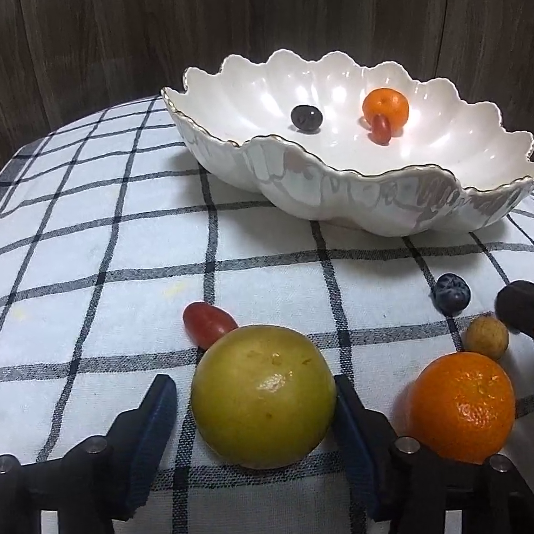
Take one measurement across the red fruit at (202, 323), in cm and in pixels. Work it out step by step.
True size ≈ 1.8 cm
Edge pixels: (188, 333), (222, 310)
Size in the image = √((222 - 188)² + (333 - 310)²) = 41 px
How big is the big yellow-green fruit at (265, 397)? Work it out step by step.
True size ≈ 4.4 cm
Edge pixels: (190, 397), (335, 397)
Size in the image = 335 - 190 = 145 px
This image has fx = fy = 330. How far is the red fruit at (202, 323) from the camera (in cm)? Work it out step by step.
Distance from the camera = focal length · true size / size in the image = 330 · 1.8 / 41 = 14.5 cm
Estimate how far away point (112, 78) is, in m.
0.396
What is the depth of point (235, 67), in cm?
26.1
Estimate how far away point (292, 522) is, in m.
0.094
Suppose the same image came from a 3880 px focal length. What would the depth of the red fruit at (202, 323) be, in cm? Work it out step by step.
Distance from the camera = focal length · true size / size in the image = 3880 · 1.8 / 41 = 170.3 cm
